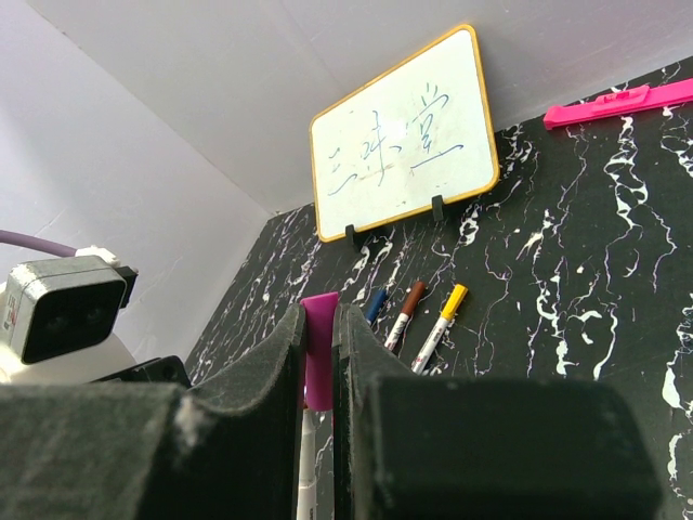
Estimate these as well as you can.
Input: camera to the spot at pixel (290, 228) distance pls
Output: Estimated at 33.9 in.
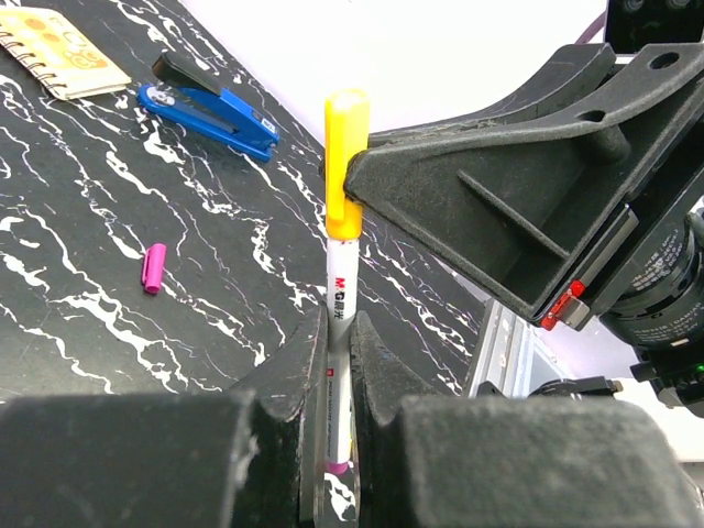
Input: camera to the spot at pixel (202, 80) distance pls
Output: Estimated at 17.2 in.
